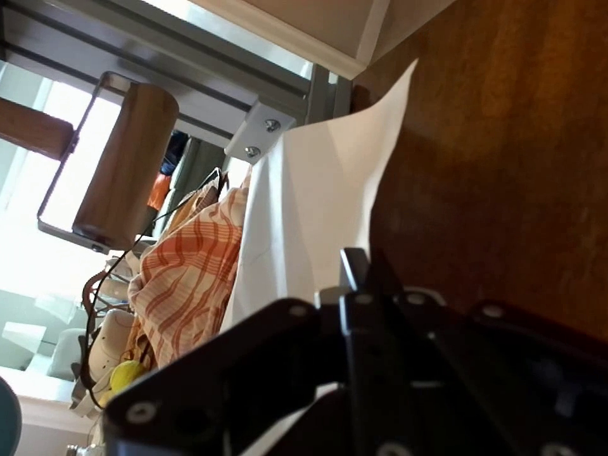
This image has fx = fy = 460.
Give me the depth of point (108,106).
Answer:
33.3 cm.
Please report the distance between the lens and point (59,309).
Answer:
460.3 cm.
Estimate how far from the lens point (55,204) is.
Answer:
28.3 cm.
